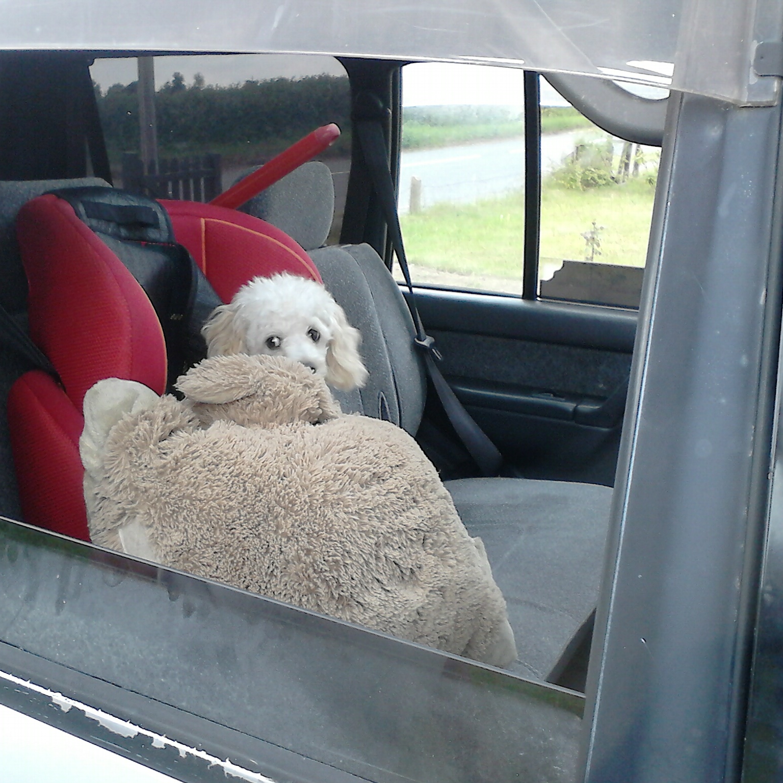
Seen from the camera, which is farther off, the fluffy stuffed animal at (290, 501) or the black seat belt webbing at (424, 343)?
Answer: The black seat belt webbing
